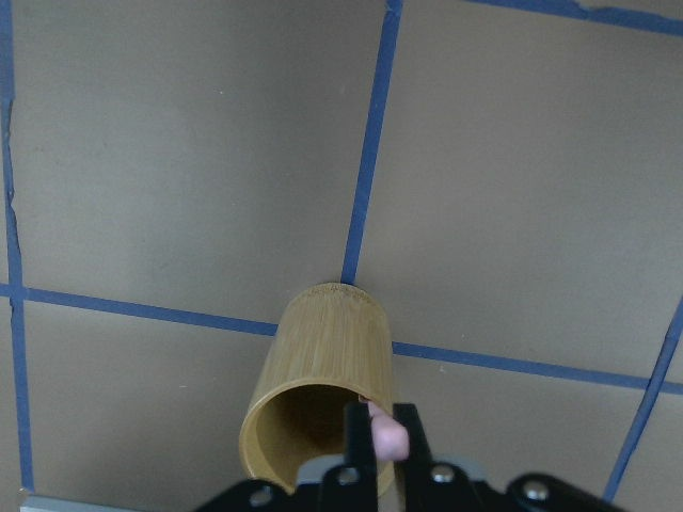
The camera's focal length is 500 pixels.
How far is the point at (374, 67) from where the picture was taken? Answer in mm. A rough figure will do. Number only.
=> 309
How far is the point at (142, 417) from where the picture was taken? Answer in mm. A rough figure will do. Number only.
=> 397
How far is the point at (53, 190) from where the picture was taken? Answer in mm. A rough figure will do. Number only.
=> 341
How far is the point at (165, 184) from where the picture was taken? Answer in mm. A rough figure will do. Number only.
=> 337
How far is the point at (251, 280) from where the picture was taken? Answer in mm. A rough figure will do. Number only.
=> 357
